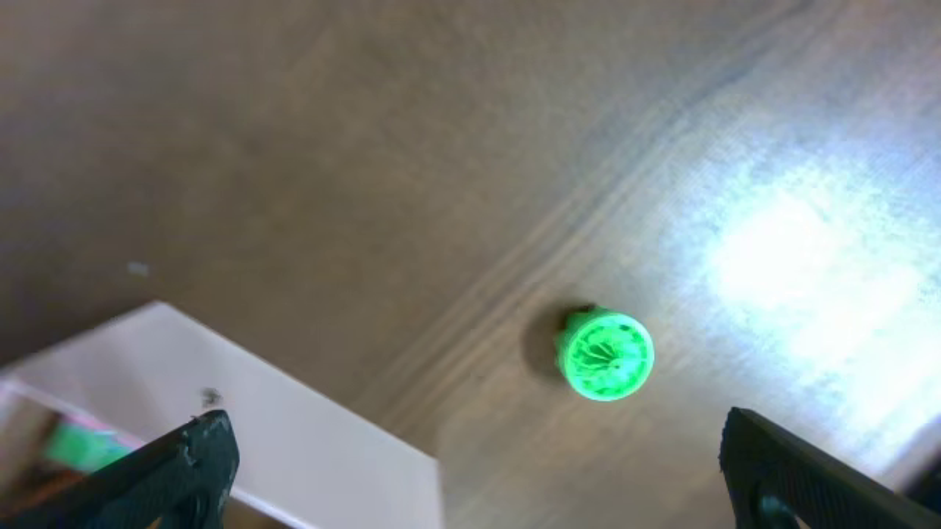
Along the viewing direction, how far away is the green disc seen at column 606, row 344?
Around 266 millimeters

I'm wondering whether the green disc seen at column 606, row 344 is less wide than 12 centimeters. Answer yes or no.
Yes

